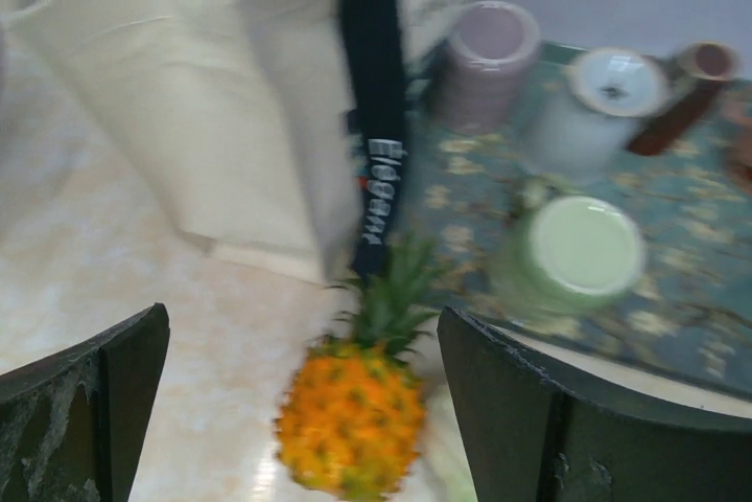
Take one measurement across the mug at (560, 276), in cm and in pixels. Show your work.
Actual size ≈ 10.5 cm
Opposite edges: (539, 322), (598, 199)
Size in pixels = √((598 − 539)² + (322 − 199)²) = 136 px
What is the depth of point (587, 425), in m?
0.070
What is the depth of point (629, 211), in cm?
40.8
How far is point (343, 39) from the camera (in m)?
0.244
